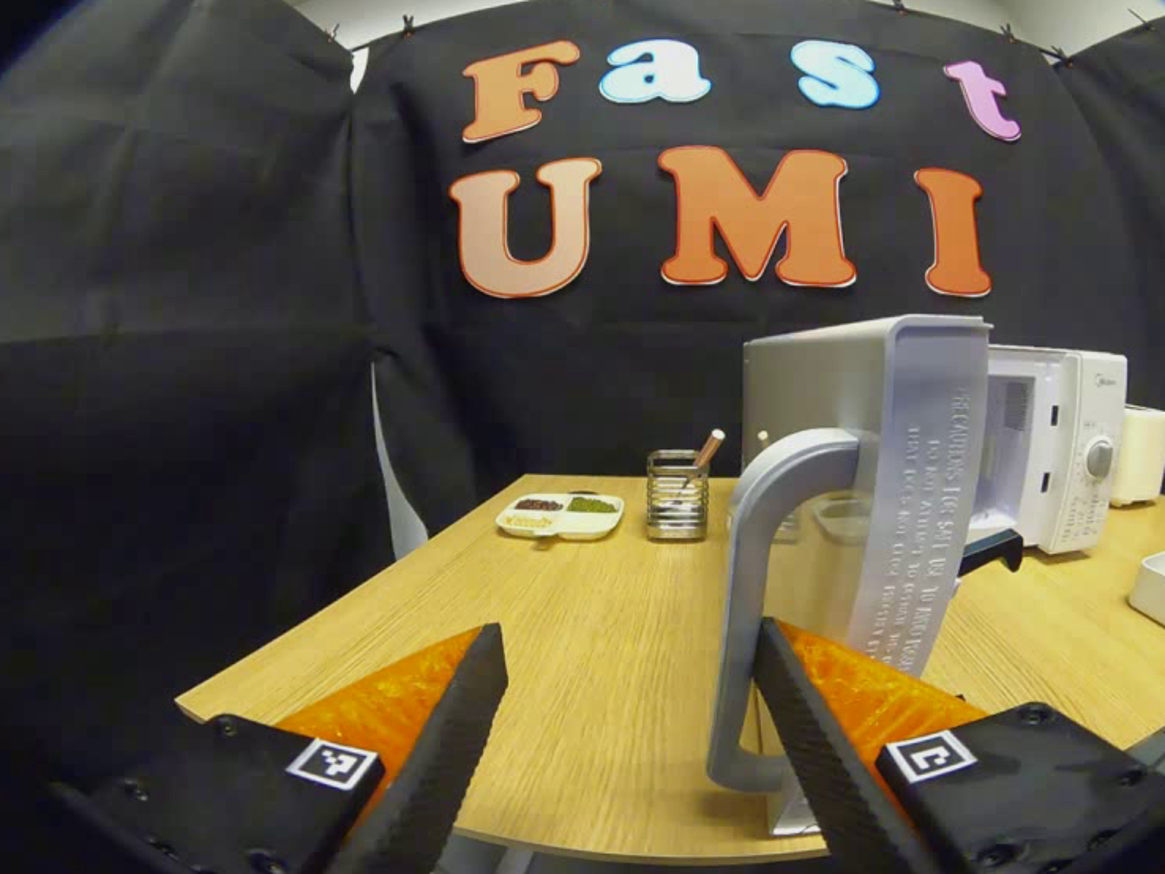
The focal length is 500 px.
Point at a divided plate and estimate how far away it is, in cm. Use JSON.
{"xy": [559, 516], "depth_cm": 67.2}
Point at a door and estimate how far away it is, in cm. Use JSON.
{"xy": [925, 488], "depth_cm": 11.7}
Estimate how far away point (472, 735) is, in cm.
9.8
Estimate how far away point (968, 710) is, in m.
0.072
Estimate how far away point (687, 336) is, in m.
0.932
